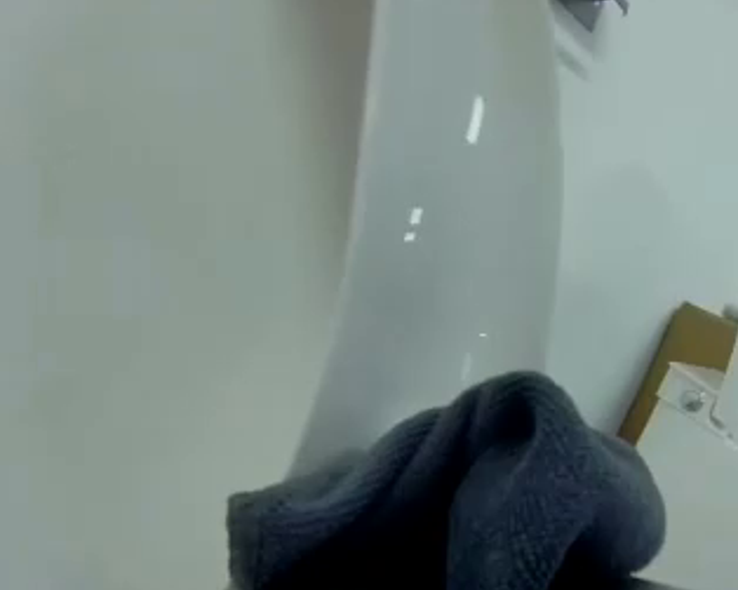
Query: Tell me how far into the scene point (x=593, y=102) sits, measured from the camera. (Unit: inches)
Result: 20.5 in
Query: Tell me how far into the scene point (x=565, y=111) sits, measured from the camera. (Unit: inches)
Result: 20.0 in
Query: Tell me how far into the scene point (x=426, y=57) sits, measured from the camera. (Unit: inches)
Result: 16.6 in
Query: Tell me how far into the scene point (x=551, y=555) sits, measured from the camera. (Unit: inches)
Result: 2.0 in
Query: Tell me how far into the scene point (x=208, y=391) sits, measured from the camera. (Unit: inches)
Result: 15.8 in
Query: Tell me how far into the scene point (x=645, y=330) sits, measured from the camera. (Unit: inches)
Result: 30.6 in
